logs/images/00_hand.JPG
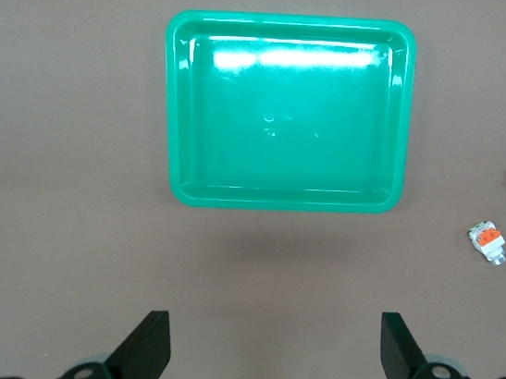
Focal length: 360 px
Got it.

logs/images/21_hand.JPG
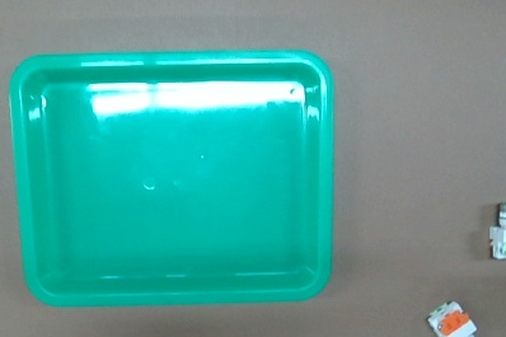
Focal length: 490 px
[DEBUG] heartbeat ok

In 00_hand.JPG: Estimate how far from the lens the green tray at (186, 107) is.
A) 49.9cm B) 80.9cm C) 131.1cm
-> A) 49.9cm
